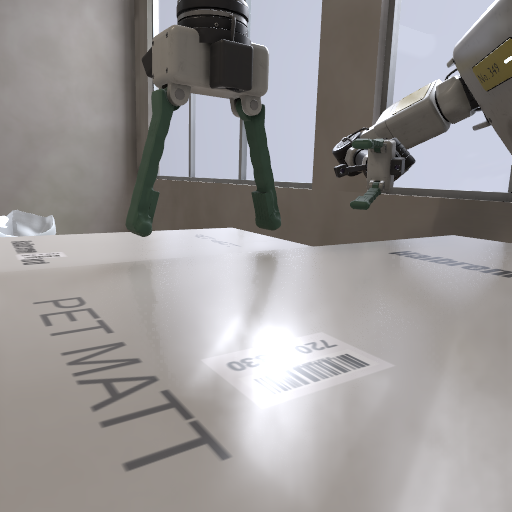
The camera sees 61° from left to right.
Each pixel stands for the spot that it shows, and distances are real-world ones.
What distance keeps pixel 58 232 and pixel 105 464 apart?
4080 millimetres

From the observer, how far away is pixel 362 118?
1.859 metres

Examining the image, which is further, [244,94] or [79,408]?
[244,94]

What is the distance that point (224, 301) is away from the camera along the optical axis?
0.239 meters

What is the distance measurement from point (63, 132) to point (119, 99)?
1.906 ft

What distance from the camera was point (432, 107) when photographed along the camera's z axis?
3.623 ft

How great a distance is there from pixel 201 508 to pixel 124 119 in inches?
167.51

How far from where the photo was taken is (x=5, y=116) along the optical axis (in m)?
3.447

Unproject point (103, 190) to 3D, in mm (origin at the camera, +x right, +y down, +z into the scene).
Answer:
(-1382, -594, 3969)

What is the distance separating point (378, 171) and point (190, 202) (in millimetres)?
2491

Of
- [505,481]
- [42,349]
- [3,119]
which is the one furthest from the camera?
[3,119]

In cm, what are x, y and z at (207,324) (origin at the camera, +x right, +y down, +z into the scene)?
(-2.2, 3.2, 20.2)

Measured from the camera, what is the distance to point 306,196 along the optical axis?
218.8cm

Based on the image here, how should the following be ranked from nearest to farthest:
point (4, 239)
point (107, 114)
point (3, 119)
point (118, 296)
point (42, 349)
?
point (42, 349), point (118, 296), point (4, 239), point (3, 119), point (107, 114)

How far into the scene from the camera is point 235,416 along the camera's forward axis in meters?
0.126

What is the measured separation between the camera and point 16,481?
9.7 cm

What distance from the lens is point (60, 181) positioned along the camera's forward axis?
375.2 cm

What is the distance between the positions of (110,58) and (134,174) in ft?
3.307

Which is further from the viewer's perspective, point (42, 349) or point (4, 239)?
point (4, 239)

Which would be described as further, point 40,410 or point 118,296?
point 118,296

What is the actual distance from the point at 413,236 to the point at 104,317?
1.642 meters

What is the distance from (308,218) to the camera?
7.180 ft

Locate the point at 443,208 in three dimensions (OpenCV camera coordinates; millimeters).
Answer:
(679, -172, 1585)
